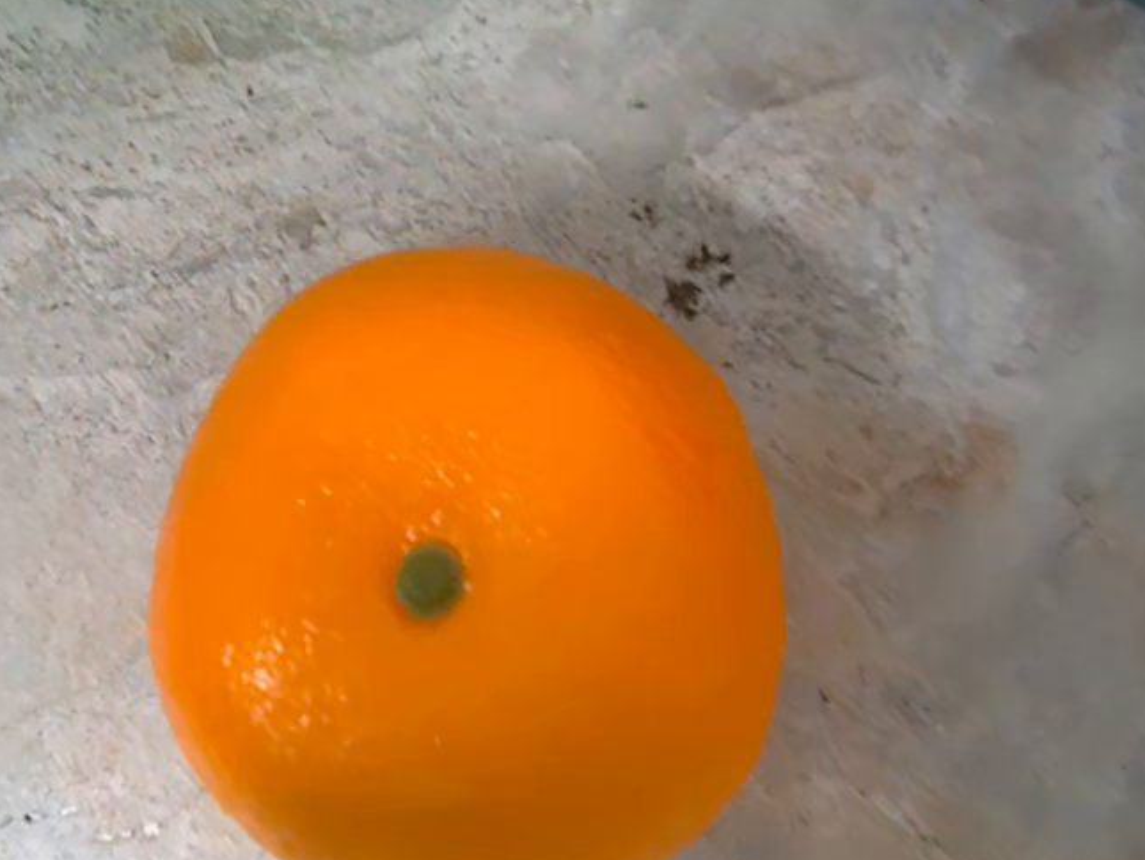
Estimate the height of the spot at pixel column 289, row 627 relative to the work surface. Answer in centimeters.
6 cm.
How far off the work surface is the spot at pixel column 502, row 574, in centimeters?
6 cm.
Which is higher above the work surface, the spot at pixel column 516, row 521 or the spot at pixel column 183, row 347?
The spot at pixel column 516, row 521.
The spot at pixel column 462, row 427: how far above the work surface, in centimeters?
6 cm.
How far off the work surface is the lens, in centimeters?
18 cm.
